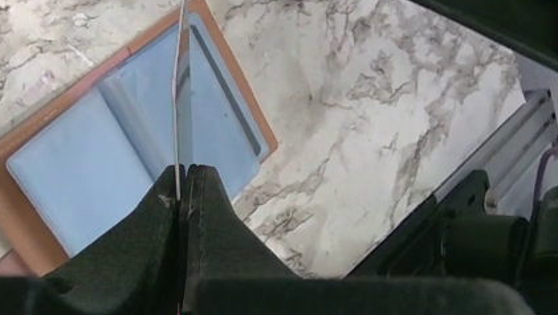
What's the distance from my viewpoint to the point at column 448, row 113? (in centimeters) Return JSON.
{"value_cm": 54.5}
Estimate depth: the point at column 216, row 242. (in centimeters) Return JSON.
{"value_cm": 9.3}
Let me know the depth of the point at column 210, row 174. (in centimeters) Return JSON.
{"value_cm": 13.5}
